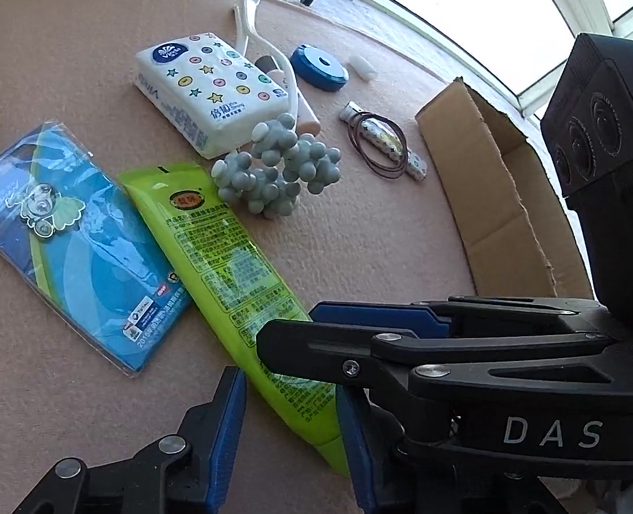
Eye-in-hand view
The green tube near <218, 261> and the spot at pixel <132, 410>: which is further from the camera? Answer: the green tube near <218, 261>
The spot at pixel <561, 407> and the spot at pixel <34, 131>: which is further from the camera? Answer: the spot at pixel <34, 131>
The spot at pixel <506, 72> and the spot at pixel <402, 330>: which is further from the camera? Answer: the spot at pixel <506, 72>
The spot at pixel <39, 444> and the spot at pixel <157, 302>: which is further from the camera? Answer: the spot at pixel <157, 302>
what is distance between the green tube near <218, 261> and the spot at pixel <39, 444>
No need to be exact. Answer: around 4 in
